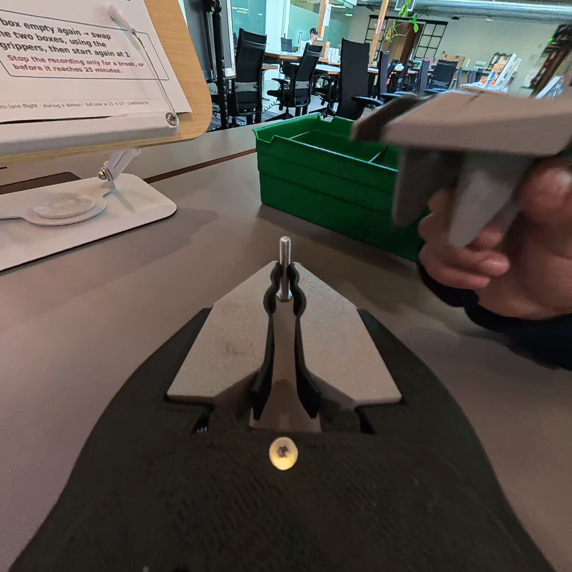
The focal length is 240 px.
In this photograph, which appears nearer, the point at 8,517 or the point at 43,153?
the point at 8,517

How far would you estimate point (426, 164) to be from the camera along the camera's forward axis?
12.0 centimetres

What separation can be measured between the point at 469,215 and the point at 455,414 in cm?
8.7

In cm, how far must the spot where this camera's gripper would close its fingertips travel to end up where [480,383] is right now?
19.9

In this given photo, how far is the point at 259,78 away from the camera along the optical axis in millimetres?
2682

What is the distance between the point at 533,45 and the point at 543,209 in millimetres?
8378

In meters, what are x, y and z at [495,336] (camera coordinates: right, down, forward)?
(0.214, 0.052, 0.245)

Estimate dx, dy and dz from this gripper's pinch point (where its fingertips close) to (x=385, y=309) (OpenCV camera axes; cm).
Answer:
(10.5, 4.0, 10.0)

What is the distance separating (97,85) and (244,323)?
0.27 metres

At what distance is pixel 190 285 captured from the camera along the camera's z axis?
0.25 meters

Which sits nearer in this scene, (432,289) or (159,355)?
(159,355)

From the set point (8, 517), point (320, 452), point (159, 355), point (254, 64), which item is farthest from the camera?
point (254, 64)

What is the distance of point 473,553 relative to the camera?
0.04m

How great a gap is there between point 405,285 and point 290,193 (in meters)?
0.20

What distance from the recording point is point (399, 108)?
8.9cm

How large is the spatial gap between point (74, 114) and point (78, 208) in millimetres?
141

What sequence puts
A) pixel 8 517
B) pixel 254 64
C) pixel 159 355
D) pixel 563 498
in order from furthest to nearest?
pixel 254 64 > pixel 563 498 > pixel 8 517 > pixel 159 355

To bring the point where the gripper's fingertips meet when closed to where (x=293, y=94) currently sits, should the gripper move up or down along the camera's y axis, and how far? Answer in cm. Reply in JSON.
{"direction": "up", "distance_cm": 252.4}

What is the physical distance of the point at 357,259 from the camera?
309 millimetres

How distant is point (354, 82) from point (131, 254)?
2.39 m

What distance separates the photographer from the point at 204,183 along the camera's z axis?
1.360 feet

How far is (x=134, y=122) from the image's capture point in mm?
218

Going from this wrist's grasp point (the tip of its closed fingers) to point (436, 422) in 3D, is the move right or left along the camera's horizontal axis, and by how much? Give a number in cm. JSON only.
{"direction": "right", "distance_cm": 3.7}

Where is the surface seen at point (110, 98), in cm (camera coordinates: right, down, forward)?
(-15.7, -16.8, 21.5)

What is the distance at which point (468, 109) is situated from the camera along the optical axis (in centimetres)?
7.6

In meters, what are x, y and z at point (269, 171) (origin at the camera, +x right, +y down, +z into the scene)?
(-0.023, -0.162, 0.340)

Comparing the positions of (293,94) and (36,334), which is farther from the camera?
(293,94)
